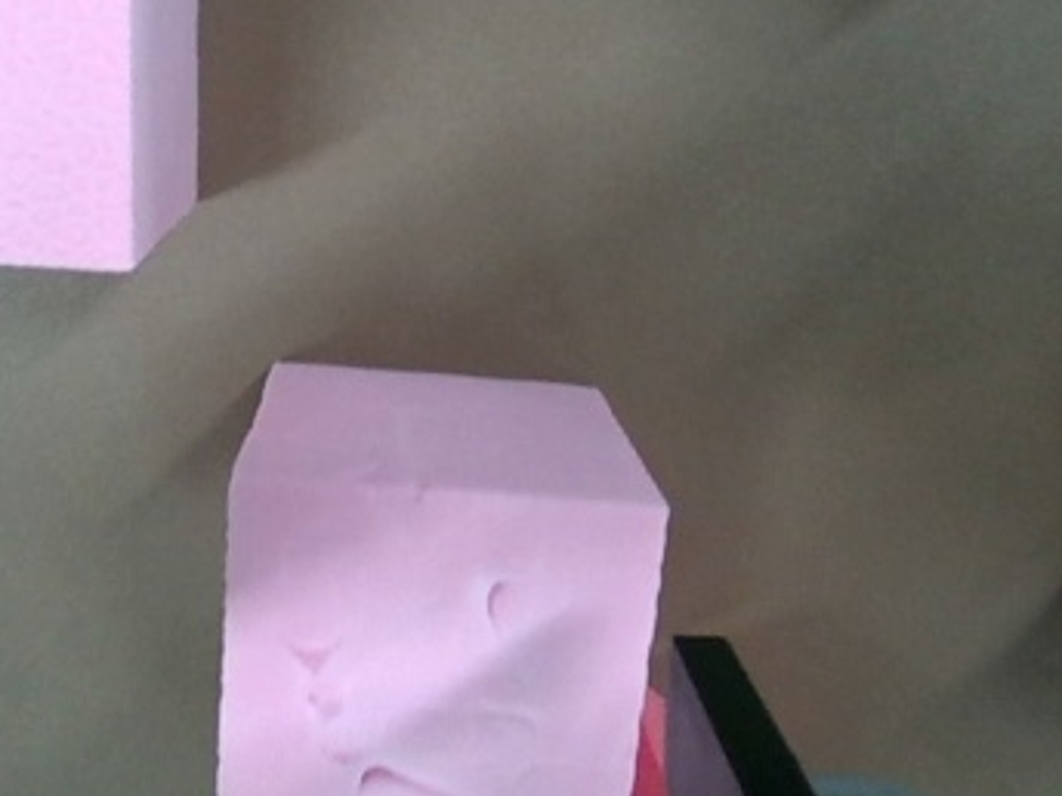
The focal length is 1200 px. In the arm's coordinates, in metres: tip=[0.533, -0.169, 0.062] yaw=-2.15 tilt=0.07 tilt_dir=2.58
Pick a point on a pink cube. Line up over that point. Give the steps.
Pink cube: pixel (436, 630)
Spot straight below the gripper: (325, 688)
Error right in the image ≈ 0.016 m
Error up in the image ≈ 0.008 m
Image right, in the arm's axes = (cos(yaw), sin(yaw)) = (cos(-2.15), sin(-2.15)) = (-0.547, -0.837)
Image up, in the arm's axes = (-sin(yaw), cos(yaw)) = (0.837, -0.547)
Move = error right × image right + error up × image up = 0.016 × (-0.547, -0.837) + 0.008 × (0.837, -0.547) = (-0.002, -0.018) m
New position = tip + move = (0.533, -0.169) + (-0.002, -0.018) = (0.531, -0.187) m
Distance to move = √((-0.002)² + (-0.018)²) = 0.018 m
Lined up before the move (within 0.02 m)? 0.018 < 0.02, so yes
